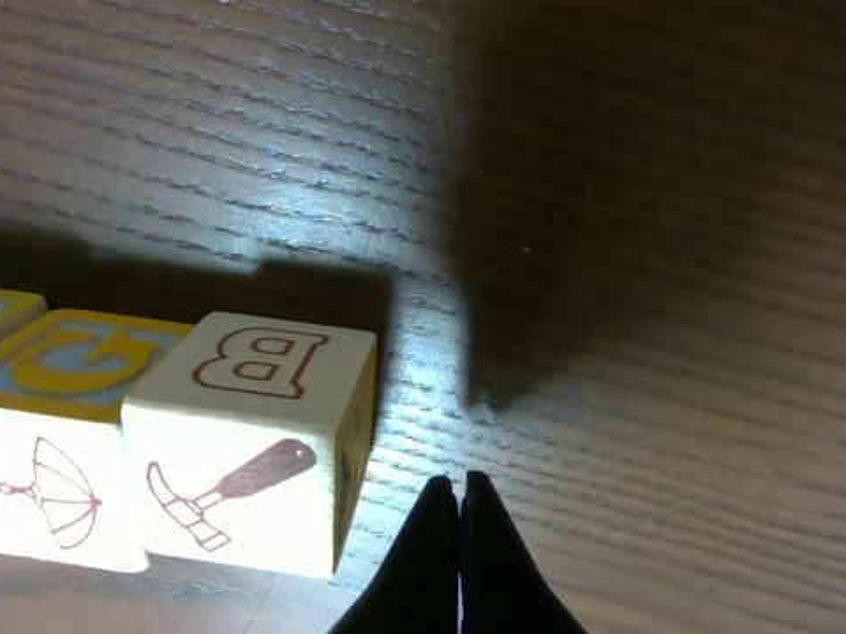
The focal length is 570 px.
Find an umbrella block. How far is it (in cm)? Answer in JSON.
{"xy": [22, 412], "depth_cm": 7.8}
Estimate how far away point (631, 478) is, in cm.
11.2
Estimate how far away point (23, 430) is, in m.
0.079
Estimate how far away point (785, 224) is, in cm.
8.8
